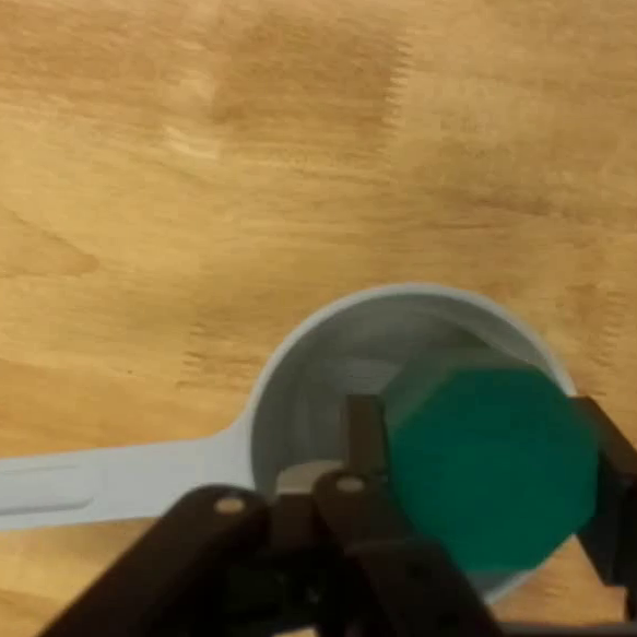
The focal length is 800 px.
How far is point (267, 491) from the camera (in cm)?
20.4
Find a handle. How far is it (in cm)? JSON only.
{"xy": [96, 485], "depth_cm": 20.6}
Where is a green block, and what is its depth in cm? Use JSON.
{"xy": [495, 452], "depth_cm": 14.3}
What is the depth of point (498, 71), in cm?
25.2
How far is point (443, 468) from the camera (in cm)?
14.3
